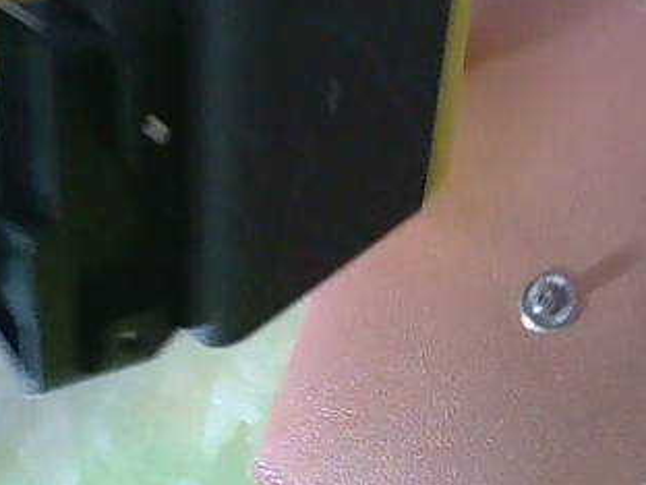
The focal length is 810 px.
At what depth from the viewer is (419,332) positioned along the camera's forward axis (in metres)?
0.14

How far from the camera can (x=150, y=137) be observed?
89 millimetres

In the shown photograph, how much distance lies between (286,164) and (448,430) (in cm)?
6.2

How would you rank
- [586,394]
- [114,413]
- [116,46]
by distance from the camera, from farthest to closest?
1. [114,413]
2. [586,394]
3. [116,46]

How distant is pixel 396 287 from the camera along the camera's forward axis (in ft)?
0.47

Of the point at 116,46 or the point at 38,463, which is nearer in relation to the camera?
the point at 116,46

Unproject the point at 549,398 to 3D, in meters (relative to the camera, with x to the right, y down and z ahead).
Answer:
(0.035, 0.024, 0.124)

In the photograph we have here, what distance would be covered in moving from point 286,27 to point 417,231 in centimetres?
6.2

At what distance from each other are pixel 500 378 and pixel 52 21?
0.280 ft

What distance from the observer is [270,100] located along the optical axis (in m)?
0.09

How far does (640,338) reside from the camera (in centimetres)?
11.7

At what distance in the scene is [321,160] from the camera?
0.10 metres

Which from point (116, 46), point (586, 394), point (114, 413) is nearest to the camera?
point (116, 46)

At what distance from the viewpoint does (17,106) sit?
0.09 m

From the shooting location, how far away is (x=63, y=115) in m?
0.08

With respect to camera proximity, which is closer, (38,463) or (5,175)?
(5,175)

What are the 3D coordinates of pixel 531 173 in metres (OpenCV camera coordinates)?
(0.034, -0.011, 0.130)

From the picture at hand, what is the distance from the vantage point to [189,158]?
0.300 feet

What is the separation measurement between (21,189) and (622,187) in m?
0.09

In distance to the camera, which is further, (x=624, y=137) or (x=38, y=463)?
(x=38, y=463)

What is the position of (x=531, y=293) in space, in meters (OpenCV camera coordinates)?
(0.033, 0.008, 0.127)

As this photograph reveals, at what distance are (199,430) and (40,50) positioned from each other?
0.13m

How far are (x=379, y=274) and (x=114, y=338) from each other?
0.06m
